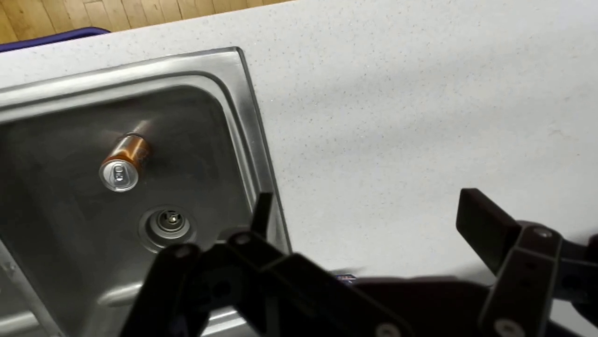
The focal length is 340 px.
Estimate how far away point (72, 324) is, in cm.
61.1
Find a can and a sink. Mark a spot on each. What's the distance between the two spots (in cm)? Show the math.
Can: at (130, 154), depth: about 54.7 cm
Sink: at (243, 117), depth: about 49.7 cm
Offset in the image plane: about 19.5 cm
Depth offset = 54.7 - 49.7 = 5.0 cm
Distance = sqrt(offset in the image plane^2 + depth offset^2) = sqrt(19.5^2 + 5.0^2) = 20.1 cm
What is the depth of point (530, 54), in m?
0.552
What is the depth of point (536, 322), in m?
0.072
